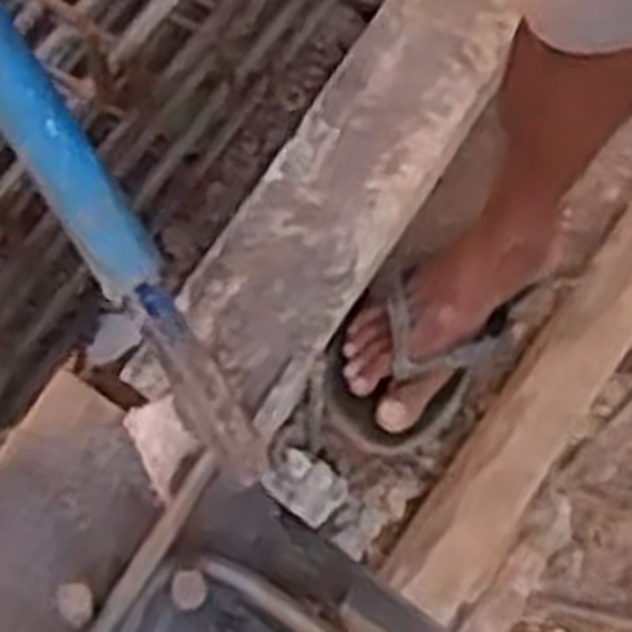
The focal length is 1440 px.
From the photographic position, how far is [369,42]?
4.425 ft

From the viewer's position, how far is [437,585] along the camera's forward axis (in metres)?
1.215

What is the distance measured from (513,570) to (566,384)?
0.535 ft

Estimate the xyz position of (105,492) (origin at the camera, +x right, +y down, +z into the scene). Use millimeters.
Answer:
(-69, 58, 477)

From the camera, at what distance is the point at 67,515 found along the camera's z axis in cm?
47.3

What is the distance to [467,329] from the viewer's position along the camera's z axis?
4.152 feet

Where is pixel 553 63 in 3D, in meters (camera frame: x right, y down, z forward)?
(0.160, -0.171, 0.975)

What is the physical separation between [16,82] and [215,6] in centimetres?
66.8

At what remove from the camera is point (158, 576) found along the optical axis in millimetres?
449

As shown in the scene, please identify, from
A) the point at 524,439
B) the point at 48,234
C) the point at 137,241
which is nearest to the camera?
the point at 137,241

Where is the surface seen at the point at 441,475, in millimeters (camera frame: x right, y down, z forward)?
(106, 135, 1263)

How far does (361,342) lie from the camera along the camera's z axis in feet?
4.123

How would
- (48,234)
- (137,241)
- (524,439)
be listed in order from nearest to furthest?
(137,241) → (48,234) → (524,439)

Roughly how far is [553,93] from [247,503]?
579 millimetres

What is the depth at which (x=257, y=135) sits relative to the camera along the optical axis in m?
1.328

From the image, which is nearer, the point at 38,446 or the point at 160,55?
the point at 38,446

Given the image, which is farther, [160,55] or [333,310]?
[333,310]

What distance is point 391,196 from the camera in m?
1.300

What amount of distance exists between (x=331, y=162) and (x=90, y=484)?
2.798 ft

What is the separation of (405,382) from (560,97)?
347 millimetres

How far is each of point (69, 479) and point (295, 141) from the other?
2.864ft

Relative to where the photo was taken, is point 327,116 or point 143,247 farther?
point 327,116

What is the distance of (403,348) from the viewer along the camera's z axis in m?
1.246
